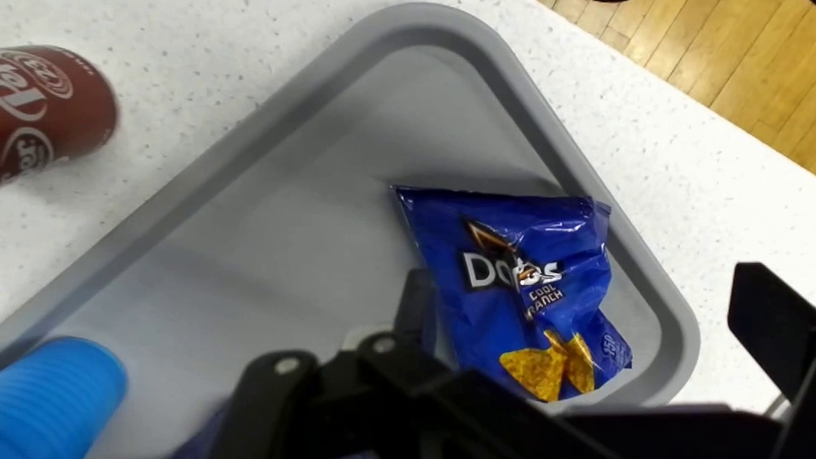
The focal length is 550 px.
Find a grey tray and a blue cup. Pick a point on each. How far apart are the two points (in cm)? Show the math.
Grey tray: pixel (259, 259), depth ≈ 32.8 cm
Blue cup: pixel (62, 387), depth ≈ 30.0 cm
Offset in the image plane ≈ 11.8 cm
Depth offset = 32.8 - 30.0 = 2.8 cm
Distance = √(offset in the image plane² + depth offset²) = √(11.8² + 2.8²) = 12.1 cm
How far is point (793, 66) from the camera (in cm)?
117.1
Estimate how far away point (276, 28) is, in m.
0.28
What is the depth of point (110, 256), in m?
0.31
